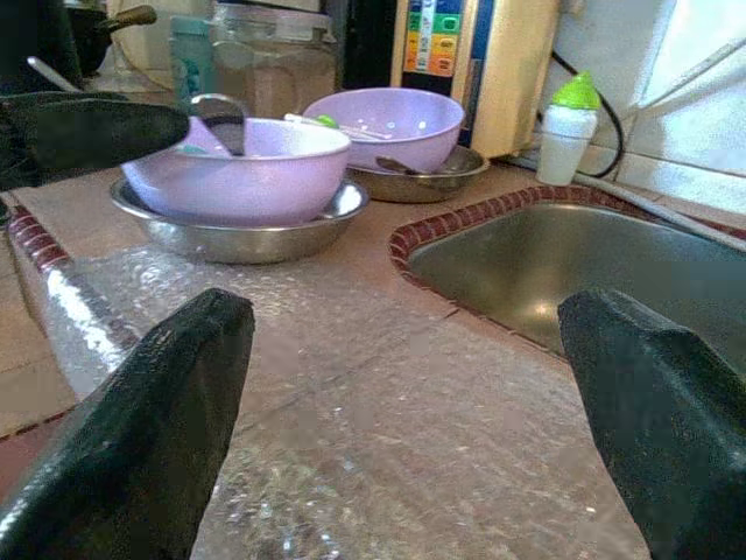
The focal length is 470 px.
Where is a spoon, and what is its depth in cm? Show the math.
Pixel: (224, 116)
Edge pixels: (211, 132), (241, 105)
Size in the image = sqrt((241 - 211)^2 + (132 - 105)^2) = 40 px
Real size ≈ 2.2 cm
Distance from the camera = focal length * real size / size in the image = 470 * 2.2 / 40 = 25.9 cm
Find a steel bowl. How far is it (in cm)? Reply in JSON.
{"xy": [213, 244], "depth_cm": 26.6}
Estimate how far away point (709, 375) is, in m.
0.066
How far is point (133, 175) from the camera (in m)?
0.258
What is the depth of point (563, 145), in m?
0.497
